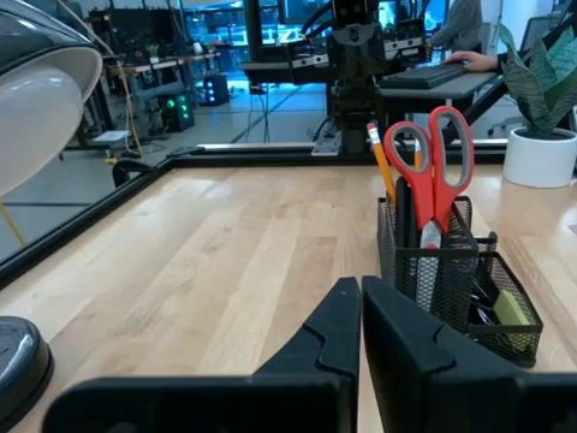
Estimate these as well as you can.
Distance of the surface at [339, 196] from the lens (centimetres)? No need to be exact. 60
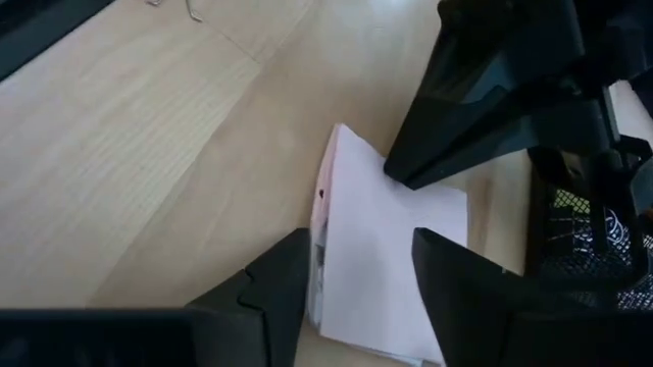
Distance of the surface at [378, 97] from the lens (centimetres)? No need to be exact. 11
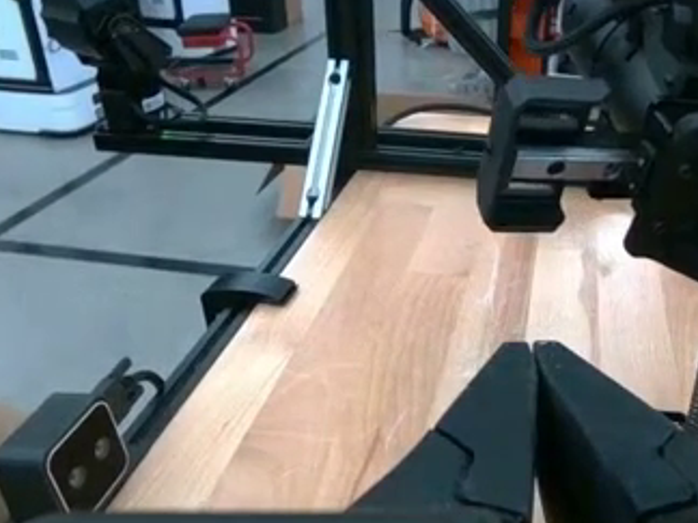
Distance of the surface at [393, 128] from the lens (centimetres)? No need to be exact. 73
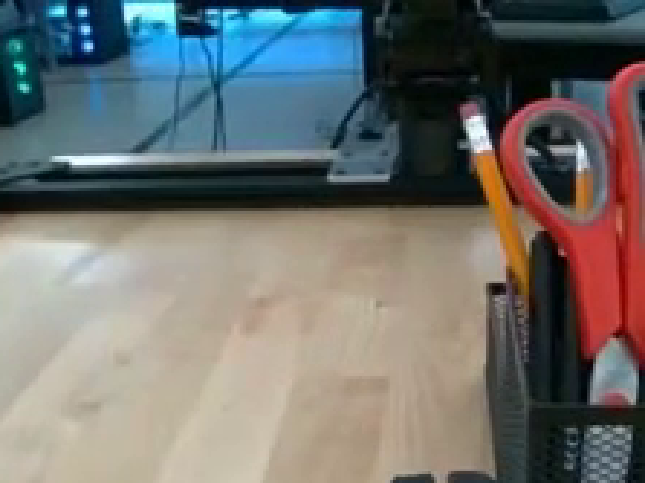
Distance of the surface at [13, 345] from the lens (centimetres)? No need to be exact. 55
